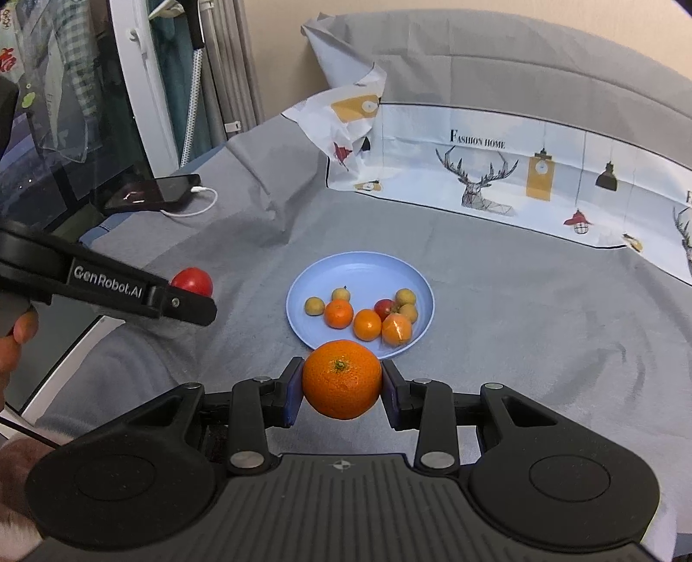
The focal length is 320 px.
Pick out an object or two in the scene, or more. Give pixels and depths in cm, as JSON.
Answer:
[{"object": "orange", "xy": [342, 379], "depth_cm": 12.0}, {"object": "tomato", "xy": [193, 282], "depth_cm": 18.8}]

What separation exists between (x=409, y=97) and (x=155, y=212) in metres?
0.582

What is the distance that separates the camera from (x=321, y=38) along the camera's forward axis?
63.4cm

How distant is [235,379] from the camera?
0.378m

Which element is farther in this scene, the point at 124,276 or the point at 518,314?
the point at 518,314

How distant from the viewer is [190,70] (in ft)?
2.346

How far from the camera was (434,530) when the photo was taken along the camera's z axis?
3.8cm

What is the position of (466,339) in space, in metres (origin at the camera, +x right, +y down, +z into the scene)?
(0.158, 0.065, 0.395)

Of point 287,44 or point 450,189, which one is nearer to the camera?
point 450,189

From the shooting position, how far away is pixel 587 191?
547 mm

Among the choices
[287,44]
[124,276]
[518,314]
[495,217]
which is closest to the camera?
[124,276]

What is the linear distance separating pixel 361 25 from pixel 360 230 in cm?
52.9

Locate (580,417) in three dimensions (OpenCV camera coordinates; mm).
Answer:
(278, 151, 284)

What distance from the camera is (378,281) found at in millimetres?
471

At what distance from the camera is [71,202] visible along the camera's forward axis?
4.047 feet

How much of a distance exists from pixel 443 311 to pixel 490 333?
73mm

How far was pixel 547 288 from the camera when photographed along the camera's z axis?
44.2 cm

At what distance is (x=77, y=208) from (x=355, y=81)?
65.77 inches
